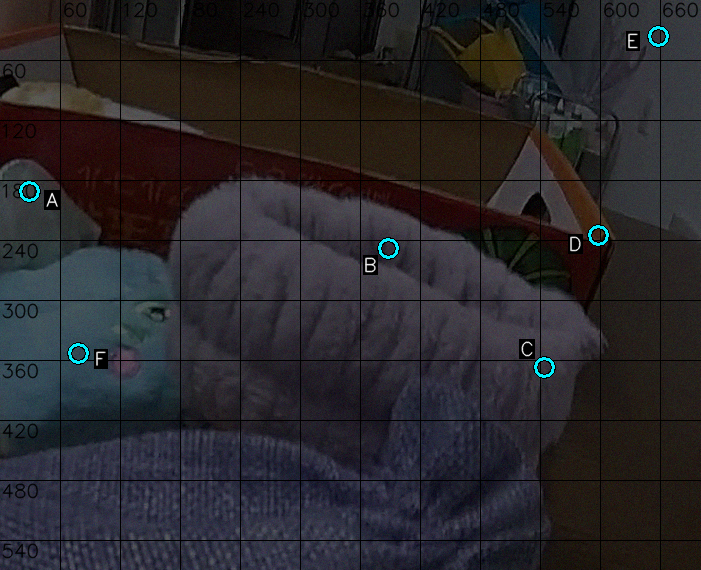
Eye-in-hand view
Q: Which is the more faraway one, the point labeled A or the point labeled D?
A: The point labeled D is the more distant one.
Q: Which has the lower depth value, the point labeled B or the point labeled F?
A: It's the point labeled B.
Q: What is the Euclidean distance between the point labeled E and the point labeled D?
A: About 176.4 cm apart.
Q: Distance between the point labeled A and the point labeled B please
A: approx 14.8 cm
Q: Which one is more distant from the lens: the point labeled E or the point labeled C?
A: Farther: the point labeled E
